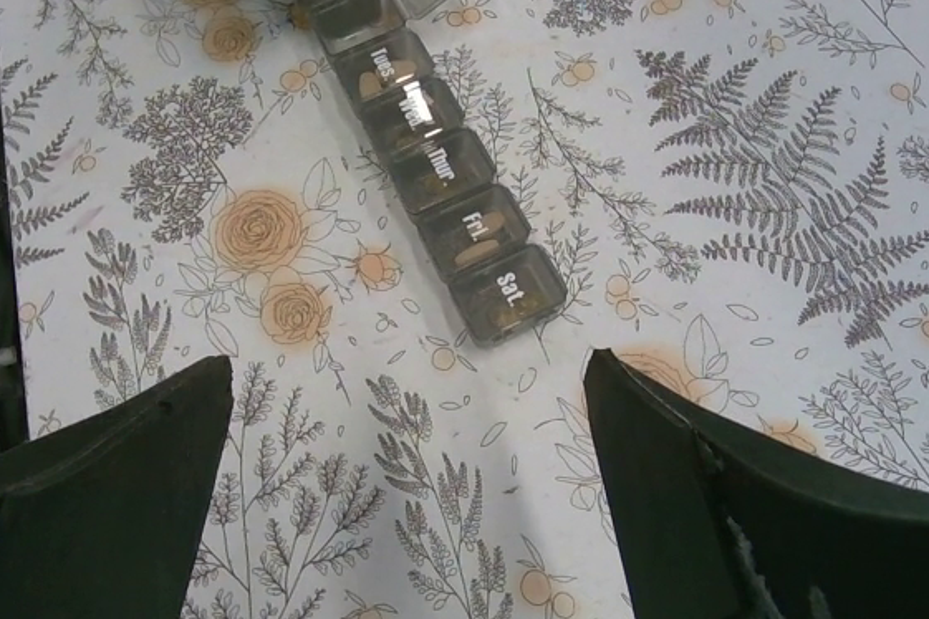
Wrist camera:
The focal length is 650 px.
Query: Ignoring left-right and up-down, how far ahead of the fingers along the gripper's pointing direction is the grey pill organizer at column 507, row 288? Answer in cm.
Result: 7.5
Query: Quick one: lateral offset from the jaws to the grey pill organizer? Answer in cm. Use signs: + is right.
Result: 3.6
